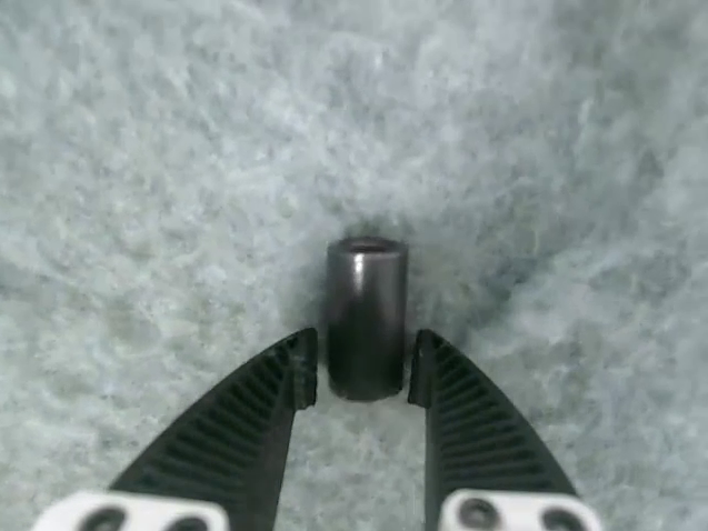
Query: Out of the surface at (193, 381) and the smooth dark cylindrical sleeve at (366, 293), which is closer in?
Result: the smooth dark cylindrical sleeve at (366, 293)
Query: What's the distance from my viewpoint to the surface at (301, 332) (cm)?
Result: roughly 11.5 cm
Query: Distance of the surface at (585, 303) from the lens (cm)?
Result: roughly 12.6 cm
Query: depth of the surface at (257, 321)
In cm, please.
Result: roughly 12.4 cm
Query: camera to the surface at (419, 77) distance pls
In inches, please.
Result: roughly 4.4 in
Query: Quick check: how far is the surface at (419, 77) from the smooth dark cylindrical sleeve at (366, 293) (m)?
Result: roughly 0.050 m
